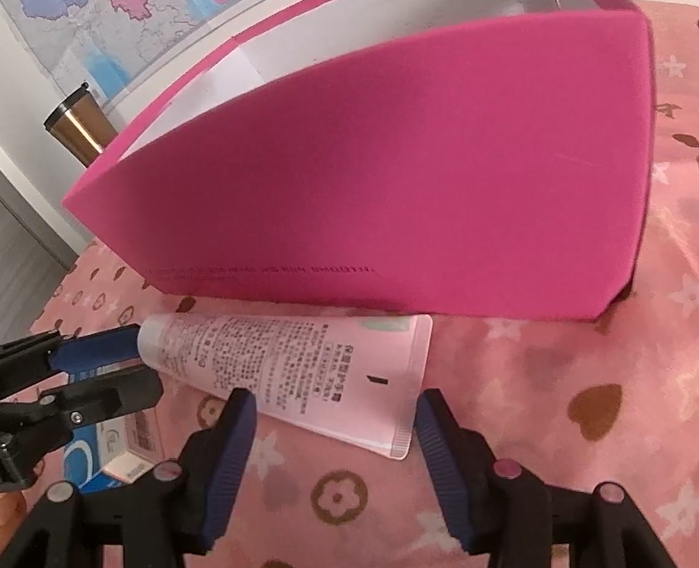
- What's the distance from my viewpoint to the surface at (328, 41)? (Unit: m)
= 0.288
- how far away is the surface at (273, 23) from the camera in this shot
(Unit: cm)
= 28.3
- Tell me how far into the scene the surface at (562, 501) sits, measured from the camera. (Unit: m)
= 0.065
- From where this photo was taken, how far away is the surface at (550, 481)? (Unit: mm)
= 89
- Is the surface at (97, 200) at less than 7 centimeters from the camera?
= No.
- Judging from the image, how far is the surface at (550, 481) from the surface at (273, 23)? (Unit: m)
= 0.378
